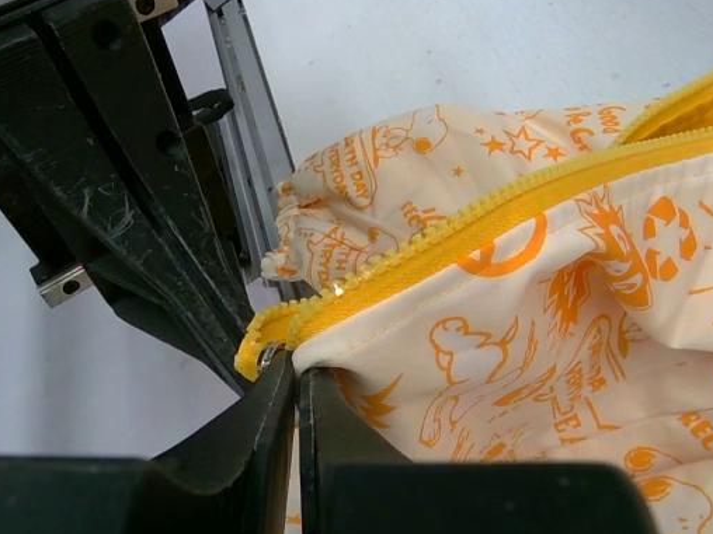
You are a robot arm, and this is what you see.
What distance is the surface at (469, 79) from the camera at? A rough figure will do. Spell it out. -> Forty-three centimetres
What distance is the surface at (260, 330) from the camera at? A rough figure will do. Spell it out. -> Sixteen centimetres
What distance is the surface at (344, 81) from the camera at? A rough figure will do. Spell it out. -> Forty-nine centimetres
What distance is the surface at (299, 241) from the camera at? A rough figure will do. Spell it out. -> Thirty-eight centimetres
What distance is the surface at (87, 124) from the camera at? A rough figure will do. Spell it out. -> Fifteen centimetres
